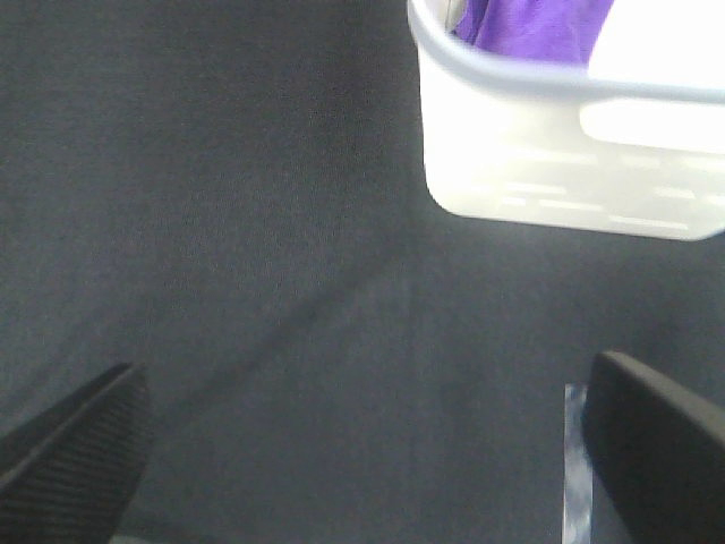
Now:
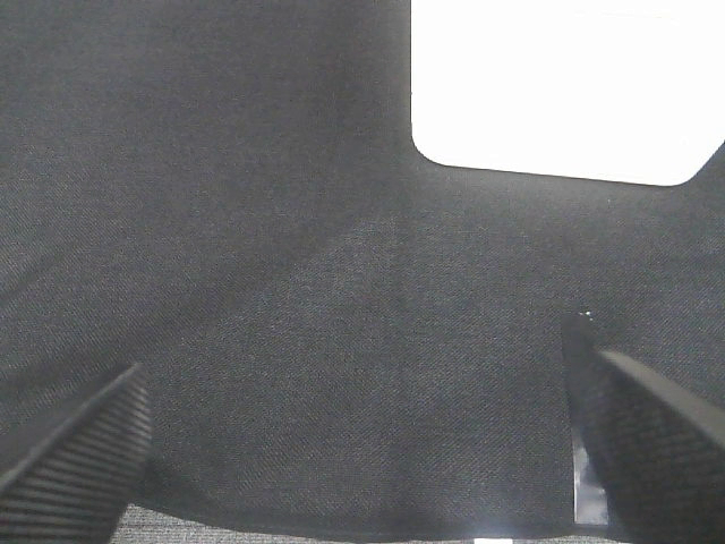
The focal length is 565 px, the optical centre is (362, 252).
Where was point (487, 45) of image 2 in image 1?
[505, 153]
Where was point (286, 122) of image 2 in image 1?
[293, 158]
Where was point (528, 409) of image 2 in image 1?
[525, 489]
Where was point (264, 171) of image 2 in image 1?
[274, 222]
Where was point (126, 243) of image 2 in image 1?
[145, 311]
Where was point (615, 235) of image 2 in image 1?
[629, 296]
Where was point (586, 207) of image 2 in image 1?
[602, 263]
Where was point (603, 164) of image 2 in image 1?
[625, 222]
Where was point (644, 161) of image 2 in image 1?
[668, 223]
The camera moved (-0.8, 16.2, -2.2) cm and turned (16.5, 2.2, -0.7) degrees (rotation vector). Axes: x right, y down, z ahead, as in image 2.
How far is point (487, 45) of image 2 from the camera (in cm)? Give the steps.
In image 1: (505, 153)
Lens distortion: small
Corrected for the turn = (505, 153) rotated by (-16.5, -2.2, 0.7) degrees = (481, 319)
Parallax in y = 319 - 45 = 274 px
Pixels from centre = 319 - 252 = 67 px
Depth = (focal length * move down - pixels from centre * move ahead) / parallax = (565 * 16.2 - 67 * (-2.2)) / 274 = (9153 - (-147.4)) / 274 = 9300.4 / 274 = 33.9 cm
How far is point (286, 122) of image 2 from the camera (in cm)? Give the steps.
In image 1: (293, 158)
Lens distortion: small
Corrected for the turn = (293, 158) rotated by (-16.5, -2.2, 0.7) degrees = (271, 321)
Parallax in y = 321 - 122 = 199 px
Pixels from centre = 321 - 252 = 69 px
Depth = (focal length * move down - pixels from centre * move ahead) / parallax = (565 * 16.2 - 69 * (-2.2)) / 199 = (9153 - (-151.8)) / 199 = 9304.8 / 199 = 46.8 cm
